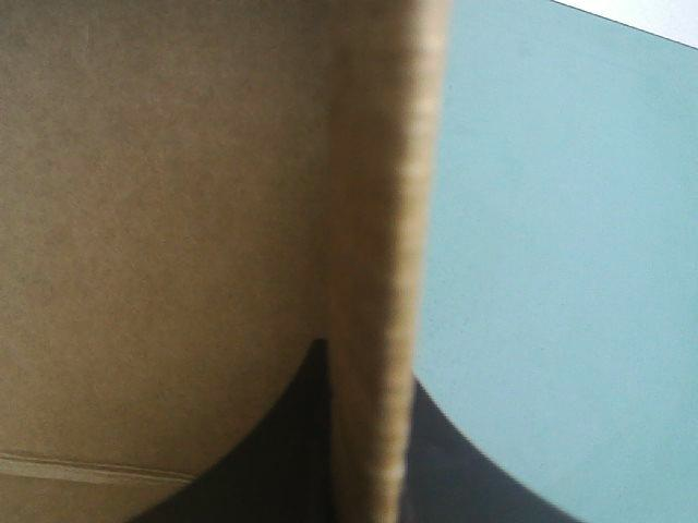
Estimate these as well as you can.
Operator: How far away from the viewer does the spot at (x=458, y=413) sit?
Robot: 41.8 centimeters
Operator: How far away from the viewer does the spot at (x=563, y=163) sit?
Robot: 50.2 centimeters
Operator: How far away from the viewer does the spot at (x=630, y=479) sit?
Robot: 41.8 centimeters
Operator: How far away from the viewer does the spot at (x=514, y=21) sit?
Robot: 54.5 centimeters
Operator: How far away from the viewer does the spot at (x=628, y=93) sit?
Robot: 53.6 centimeters
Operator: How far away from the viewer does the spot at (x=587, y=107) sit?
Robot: 52.5 centimeters
